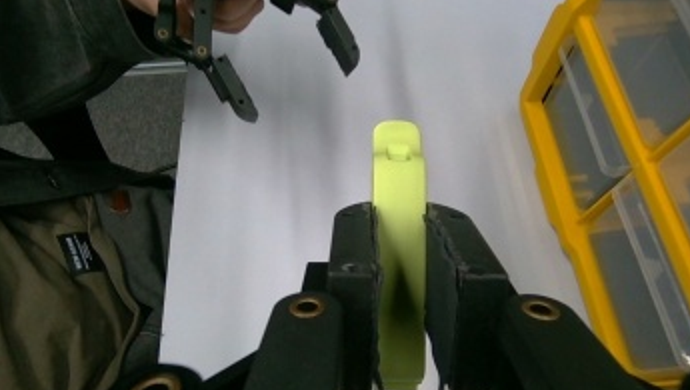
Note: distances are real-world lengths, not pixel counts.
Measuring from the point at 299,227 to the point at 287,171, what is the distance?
0.056 m

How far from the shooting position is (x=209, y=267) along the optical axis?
0.360 m

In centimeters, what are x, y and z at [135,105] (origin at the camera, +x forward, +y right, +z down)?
(120.9, -57.5, -24.7)

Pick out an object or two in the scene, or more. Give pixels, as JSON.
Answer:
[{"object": "clear drawers", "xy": [653, 125]}]

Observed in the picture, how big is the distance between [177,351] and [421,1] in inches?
16.75

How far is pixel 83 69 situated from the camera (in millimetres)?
371

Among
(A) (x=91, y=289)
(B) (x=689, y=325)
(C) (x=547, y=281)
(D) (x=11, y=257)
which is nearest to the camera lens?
(B) (x=689, y=325)

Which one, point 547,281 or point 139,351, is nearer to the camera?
point 547,281

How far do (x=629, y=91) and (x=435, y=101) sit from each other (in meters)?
0.183

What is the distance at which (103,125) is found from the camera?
119.1 cm

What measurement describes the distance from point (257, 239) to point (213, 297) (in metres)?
0.058

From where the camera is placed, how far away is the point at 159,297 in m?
0.448

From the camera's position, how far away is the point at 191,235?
1.218 ft

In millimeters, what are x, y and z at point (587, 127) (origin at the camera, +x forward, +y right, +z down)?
(298, 168, -47)

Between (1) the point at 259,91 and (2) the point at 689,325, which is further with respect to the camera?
(1) the point at 259,91

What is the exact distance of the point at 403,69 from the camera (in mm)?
444

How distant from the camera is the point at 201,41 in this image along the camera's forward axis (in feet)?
0.860

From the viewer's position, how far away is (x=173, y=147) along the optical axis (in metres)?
1.139
